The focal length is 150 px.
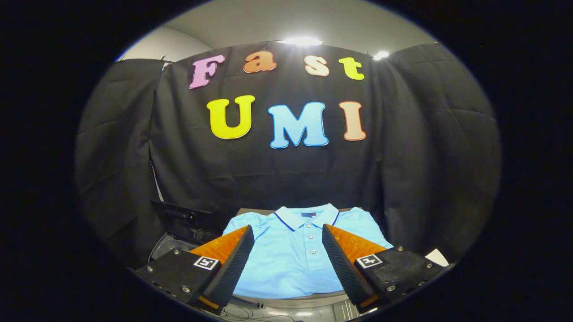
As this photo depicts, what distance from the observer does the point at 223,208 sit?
0.930 meters

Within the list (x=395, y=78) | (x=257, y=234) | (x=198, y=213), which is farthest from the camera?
(x=395, y=78)

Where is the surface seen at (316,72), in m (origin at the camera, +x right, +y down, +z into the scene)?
(0.173, -0.727, 0.777)

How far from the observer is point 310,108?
82.3 centimetres

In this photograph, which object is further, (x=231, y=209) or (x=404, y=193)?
(x=231, y=209)

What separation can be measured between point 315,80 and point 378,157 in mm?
720

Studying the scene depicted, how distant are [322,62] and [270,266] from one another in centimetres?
122.1

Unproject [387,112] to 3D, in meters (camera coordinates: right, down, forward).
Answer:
(0.645, -0.417, 0.754)

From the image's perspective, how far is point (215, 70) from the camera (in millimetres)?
707

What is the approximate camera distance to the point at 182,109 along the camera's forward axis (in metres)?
0.723

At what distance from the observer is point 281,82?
786 millimetres

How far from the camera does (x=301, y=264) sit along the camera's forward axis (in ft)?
0.670

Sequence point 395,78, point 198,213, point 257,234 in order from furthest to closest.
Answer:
point 395,78 > point 198,213 > point 257,234

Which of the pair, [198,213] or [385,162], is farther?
[385,162]

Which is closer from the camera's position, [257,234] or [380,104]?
[257,234]

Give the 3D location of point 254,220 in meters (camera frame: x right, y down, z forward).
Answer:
(-0.090, 0.155, 0.338)

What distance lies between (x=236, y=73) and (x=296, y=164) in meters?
0.839

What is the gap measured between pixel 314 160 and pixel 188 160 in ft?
2.749

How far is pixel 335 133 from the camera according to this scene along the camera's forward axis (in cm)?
85.9

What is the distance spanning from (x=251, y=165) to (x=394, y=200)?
3.098 feet

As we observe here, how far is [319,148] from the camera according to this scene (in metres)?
0.881

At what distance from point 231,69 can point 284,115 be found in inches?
22.41

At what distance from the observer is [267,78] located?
30.64 inches
